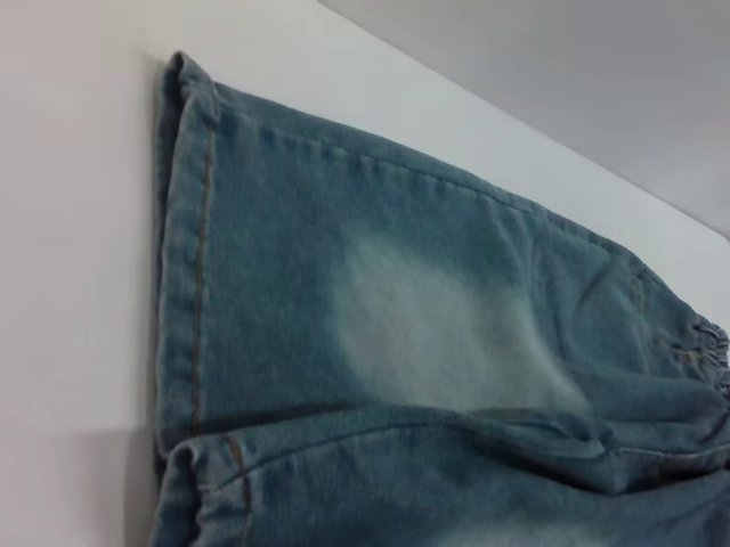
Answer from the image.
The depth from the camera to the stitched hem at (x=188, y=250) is 23.6 centimeters.
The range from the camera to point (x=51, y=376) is 19.1 centimeters.
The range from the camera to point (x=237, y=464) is 18.0 centimeters.
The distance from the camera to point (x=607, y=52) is 46.4 centimeters.
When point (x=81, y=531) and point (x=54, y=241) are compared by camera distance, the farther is point (x=54, y=241).
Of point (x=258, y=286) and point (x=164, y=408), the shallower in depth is point (x=164, y=408).
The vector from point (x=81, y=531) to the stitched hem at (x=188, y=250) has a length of 9.4 centimeters.
